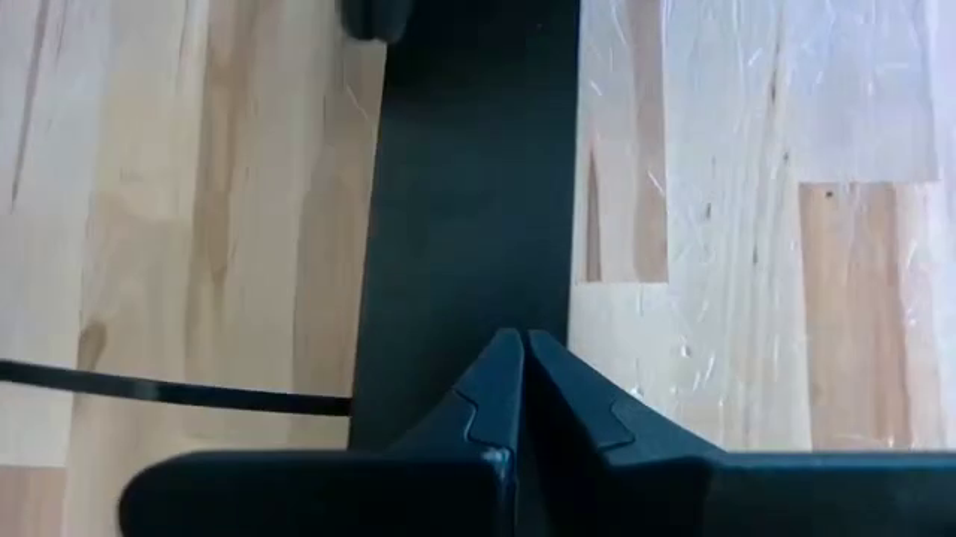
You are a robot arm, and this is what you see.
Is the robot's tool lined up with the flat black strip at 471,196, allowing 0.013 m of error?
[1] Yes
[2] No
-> [2] No
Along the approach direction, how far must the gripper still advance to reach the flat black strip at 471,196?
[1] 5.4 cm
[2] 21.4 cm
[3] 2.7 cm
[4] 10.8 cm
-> [1] 5.4 cm
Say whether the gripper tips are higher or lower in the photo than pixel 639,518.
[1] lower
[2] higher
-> [2] higher
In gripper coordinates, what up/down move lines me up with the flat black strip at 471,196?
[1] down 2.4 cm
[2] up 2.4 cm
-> [2] up 2.4 cm
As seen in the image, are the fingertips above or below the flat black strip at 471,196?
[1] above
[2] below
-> [2] below
